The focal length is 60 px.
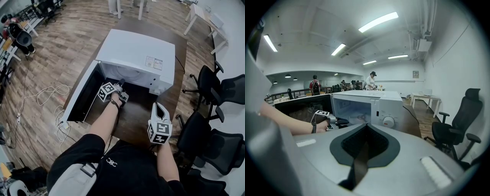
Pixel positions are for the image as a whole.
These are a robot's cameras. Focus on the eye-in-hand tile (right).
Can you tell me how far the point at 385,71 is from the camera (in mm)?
4772

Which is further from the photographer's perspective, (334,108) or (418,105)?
(418,105)

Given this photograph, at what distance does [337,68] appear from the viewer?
3942 mm

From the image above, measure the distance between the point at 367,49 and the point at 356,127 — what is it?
4580mm

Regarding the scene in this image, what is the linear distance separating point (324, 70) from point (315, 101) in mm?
4357

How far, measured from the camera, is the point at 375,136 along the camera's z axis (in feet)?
0.26

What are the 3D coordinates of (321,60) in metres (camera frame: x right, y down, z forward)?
(-3.093, -2.357, 2.902)

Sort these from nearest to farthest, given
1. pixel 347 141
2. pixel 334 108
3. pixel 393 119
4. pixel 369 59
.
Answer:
pixel 347 141, pixel 393 119, pixel 334 108, pixel 369 59

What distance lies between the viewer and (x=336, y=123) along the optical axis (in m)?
0.25

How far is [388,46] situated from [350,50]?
98.20 inches

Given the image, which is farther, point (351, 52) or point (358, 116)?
point (351, 52)

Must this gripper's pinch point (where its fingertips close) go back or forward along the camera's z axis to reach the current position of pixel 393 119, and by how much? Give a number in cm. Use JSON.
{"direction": "forward", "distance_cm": 8.0}

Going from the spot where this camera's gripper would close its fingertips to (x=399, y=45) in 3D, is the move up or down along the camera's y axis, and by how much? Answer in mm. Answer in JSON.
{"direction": "up", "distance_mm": 3039}

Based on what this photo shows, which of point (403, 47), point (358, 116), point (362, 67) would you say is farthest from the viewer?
point (362, 67)

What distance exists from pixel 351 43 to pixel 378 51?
191.7 cm

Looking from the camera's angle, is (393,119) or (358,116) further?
(358,116)

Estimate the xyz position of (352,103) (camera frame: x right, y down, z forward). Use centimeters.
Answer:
(-16.8, 8.0, 59.3)

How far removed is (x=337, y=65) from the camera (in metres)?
3.88

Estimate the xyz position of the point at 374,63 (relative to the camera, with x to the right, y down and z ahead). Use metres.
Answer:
(0.627, -3.160, 5.107)

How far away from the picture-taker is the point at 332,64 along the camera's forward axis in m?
3.56

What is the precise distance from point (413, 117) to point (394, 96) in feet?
1.56

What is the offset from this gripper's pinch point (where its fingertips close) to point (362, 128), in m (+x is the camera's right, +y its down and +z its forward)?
(-0.002, 0.003, -0.015)

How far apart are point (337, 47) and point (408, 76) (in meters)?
4.98

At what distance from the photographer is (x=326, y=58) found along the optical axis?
3.06 m

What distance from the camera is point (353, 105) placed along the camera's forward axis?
0.60m

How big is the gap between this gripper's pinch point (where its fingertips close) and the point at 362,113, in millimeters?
438

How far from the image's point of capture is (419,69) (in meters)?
3.29
